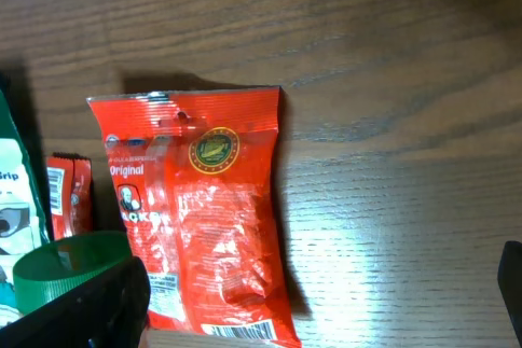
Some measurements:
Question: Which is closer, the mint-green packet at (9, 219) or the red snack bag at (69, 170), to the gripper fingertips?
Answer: the red snack bag

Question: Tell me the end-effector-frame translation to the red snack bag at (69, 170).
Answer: left by 17.0 cm, down by 4.0 cm, forward by 14.0 cm

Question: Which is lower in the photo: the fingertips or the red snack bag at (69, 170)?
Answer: the fingertips

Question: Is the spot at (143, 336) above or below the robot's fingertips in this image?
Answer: below

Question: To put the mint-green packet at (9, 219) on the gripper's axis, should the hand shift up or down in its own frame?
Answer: down

